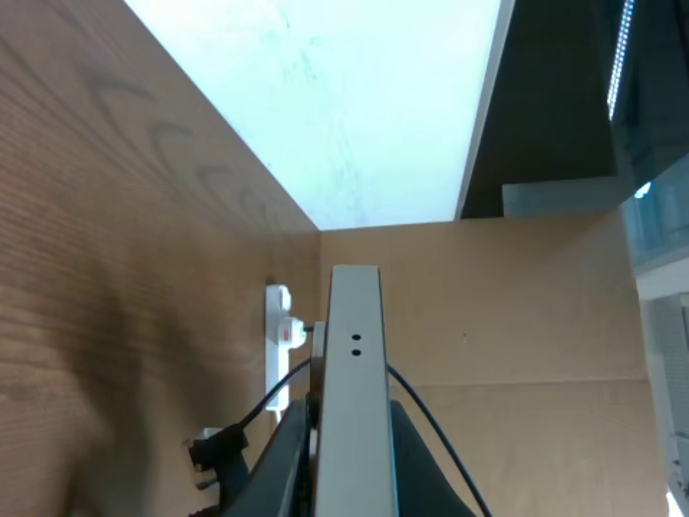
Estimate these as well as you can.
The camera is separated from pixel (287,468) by 2.6 inches.
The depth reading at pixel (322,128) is 27.7 inches.
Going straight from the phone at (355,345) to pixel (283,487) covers 1.5 inches.
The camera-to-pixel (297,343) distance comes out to 30.9 inches.
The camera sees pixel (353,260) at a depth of 48.2 inches.
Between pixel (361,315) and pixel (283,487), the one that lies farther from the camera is pixel (361,315).
